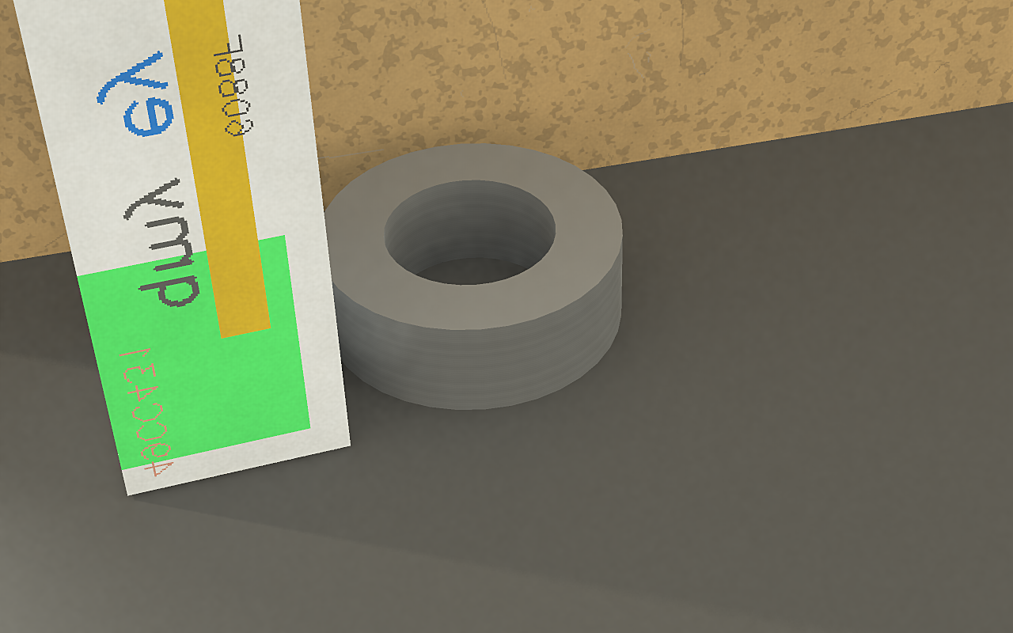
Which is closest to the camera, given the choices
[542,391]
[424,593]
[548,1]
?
[424,593]

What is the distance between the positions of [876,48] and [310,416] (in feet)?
0.49

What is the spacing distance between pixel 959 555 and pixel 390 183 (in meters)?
0.13

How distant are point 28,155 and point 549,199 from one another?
10.1 centimetres

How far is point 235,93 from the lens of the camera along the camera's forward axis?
0.27 meters

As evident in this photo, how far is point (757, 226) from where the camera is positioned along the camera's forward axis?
1.202 ft

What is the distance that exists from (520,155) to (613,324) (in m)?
0.04

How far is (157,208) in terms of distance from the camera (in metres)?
0.28

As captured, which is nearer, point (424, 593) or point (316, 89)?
point (424, 593)

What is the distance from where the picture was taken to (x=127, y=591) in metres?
0.30

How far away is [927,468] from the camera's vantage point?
0.31 m

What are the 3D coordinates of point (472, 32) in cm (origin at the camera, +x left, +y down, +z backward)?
(0.7, -5.6, -35.6)

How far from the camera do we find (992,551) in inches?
11.74

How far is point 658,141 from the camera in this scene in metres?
0.38

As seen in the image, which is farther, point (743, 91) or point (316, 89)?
point (743, 91)

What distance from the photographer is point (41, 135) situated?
0.35 metres

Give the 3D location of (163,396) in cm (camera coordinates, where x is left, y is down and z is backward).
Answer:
(5.7, 1.3, -30.1)

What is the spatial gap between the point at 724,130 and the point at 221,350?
0.443ft

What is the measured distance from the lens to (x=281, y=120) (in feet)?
0.90

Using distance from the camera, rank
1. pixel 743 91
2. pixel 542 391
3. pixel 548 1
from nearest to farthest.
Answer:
pixel 542 391 < pixel 548 1 < pixel 743 91

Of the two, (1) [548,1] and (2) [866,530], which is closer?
(2) [866,530]

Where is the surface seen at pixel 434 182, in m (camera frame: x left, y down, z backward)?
(0.014, -0.026, -0.349)
